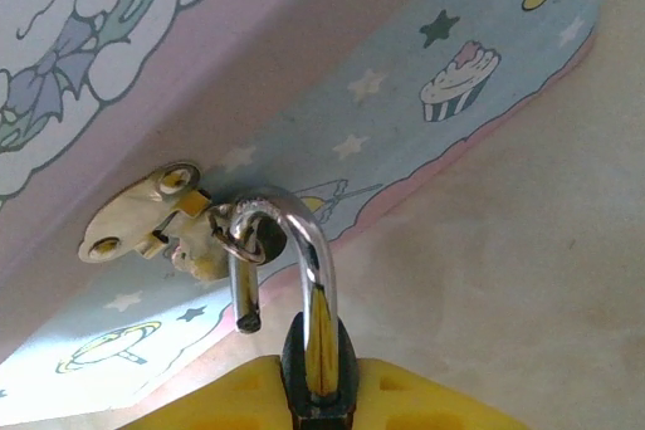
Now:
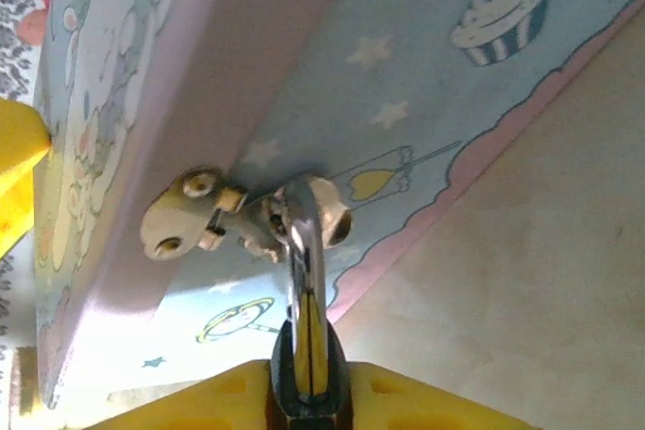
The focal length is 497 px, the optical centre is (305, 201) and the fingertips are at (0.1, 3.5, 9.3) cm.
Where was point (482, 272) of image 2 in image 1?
[428, 285]
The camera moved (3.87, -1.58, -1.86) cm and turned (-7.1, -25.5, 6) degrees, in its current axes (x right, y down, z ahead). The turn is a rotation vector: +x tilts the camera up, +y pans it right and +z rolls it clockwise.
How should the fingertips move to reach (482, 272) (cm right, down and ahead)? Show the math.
Same point in image 1: (428, 285)
Lens distortion: small
With the camera's turn undone = (428, 285) rotated by (7.1, 25.5, -6) degrees = (717, 205)
Shift in x = 717 - 482 = 235 px
Pixels from centre = 717 - 305 = 412 px
Depth = (focal length · move right - pixels from centre · move ahead) / shift = (497 · 3.87 - 412 · (-1.86)) / 235 = (1923.39 - (-766.32)) / 235 = 2689.71 / 235 = 11.4 cm
Right of the camera = (x - centre x) · depth / focal length = (482 - 305) · 11.4 / 497 = 4.1 cm
Down from the camera = (y - centre y) · depth / focal length = (272 - 201) · 11.4 / 497 = 1.6 cm
From the fingertips = (right, down, depth) - fingertips = (4.1, 1.6, 11.4) - (0.1, 3.5, 9.3) = (4.0, -1.9, 2.1) cm
If I closed now, would that point be between the fingertips? no
